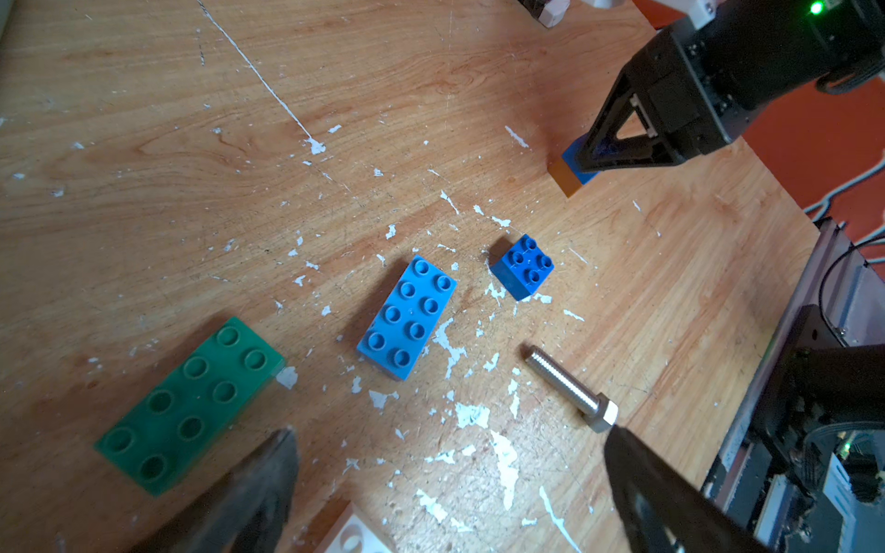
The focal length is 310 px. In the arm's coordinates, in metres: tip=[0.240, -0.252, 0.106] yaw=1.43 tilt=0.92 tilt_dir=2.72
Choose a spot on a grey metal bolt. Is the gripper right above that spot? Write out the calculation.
Grey metal bolt: pixel (597, 408)
Where the gripper would land: (393, 428)
Offset right in the image: about 0.129 m
Offset up in the image: about 0.009 m
Image right, in the arm's axes = (cos(yaw), sin(yaw)) = (cos(1.43), sin(1.43)) = (0.140, 0.990)
Image up, in the arm's axes = (-sin(yaw), cos(yaw)) = (-0.990, 0.140)
Move = offset right * image right + offset up * image up = 0.129 * (0.140, 0.990) + 0.009 * (-0.990, 0.140) = (0.009, 0.129) m
New position = tip + move = (0.240, -0.252) + (0.009, 0.129) = (0.249, -0.123) m
Length of the move = sqrt(0.009^2 + 0.129^2) = 0.129 m
Lined up (within 0.02 m)? 0.129 >= 0.02, so no
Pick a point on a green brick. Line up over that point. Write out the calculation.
Green brick: pixel (158, 440)
Where the gripper would land: (393, 428)
Offset right in the image: about -0.101 m
Offset up in the image: about -0.001 m
Image right, in the arm's axes = (cos(yaw), sin(yaw)) = (cos(1.43), sin(1.43)) = (0.140, 0.990)
Image up, in the arm's axes = (-sin(yaw), cos(yaw)) = (-0.990, 0.140)
Move = offset right * image right + offset up * image up = -0.101 * (0.140, 0.990) + (-0.001) * (-0.990, 0.140) = (-0.013, -0.100) m
New position = tip + move = (0.240, -0.252) + (-0.013, -0.100) = (0.227, -0.352) m
Length of the move = sqrt((-0.013)^2 + (-0.100)^2) = 0.101 m
Lined up to begin with (within 0.02 m)? 0.101 >= 0.02, so no
